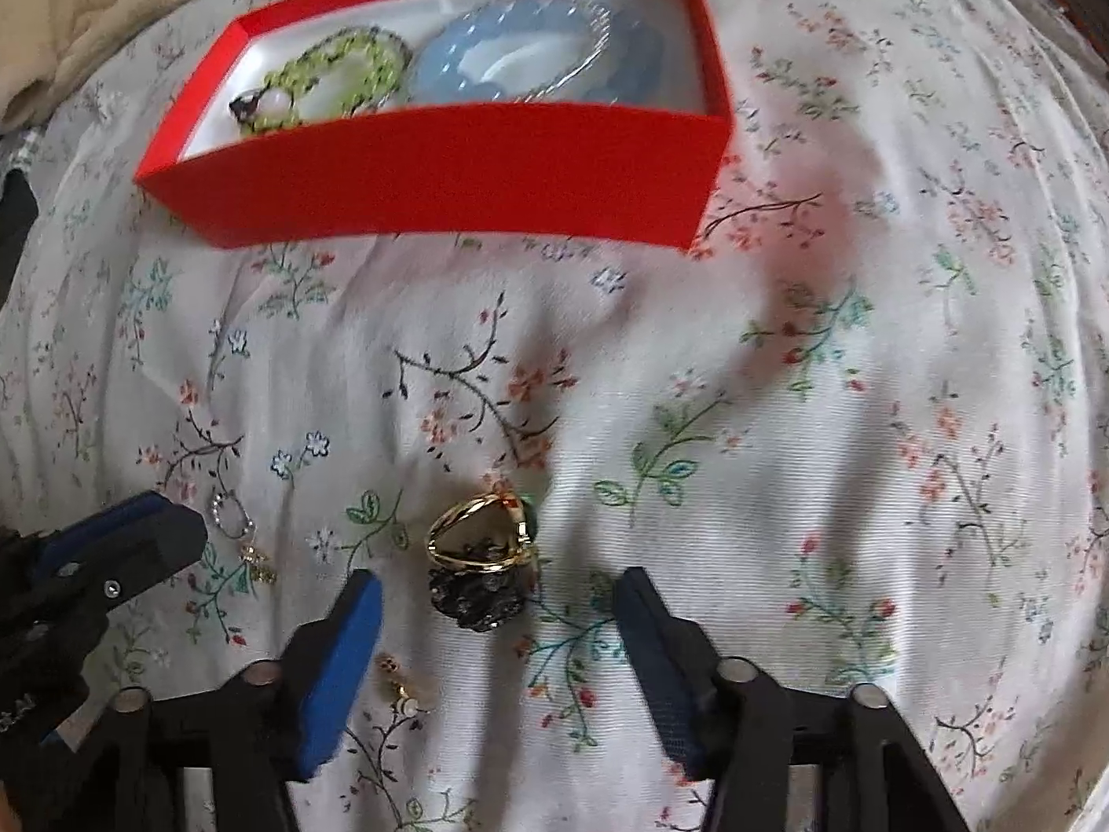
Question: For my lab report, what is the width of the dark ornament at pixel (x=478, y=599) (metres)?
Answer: Just about 0.027 metres.

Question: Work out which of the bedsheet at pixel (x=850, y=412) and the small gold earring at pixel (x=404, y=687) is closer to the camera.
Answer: The bedsheet, I think.

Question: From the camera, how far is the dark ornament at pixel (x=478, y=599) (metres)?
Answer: Estimated at 0.117 metres.

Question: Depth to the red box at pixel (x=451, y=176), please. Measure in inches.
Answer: 4.5 inches, roughly.

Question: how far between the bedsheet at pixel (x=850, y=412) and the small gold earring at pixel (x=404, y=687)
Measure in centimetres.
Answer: About 15.1 centimetres.

